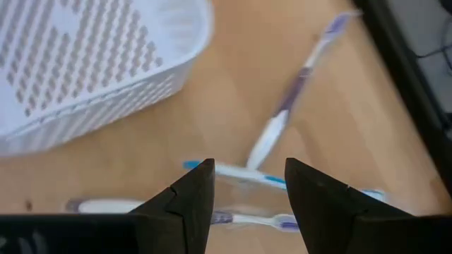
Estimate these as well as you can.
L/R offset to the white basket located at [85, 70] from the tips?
left by 4.6 in
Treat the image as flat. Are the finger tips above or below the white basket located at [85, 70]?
below
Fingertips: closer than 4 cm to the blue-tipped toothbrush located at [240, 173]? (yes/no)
no
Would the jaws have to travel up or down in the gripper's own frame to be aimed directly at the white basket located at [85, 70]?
up
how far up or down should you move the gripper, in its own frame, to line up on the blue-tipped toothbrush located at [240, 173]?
down by 1.7 in
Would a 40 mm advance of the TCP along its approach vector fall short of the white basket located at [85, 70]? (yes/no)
yes
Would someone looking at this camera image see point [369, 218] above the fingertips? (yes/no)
no
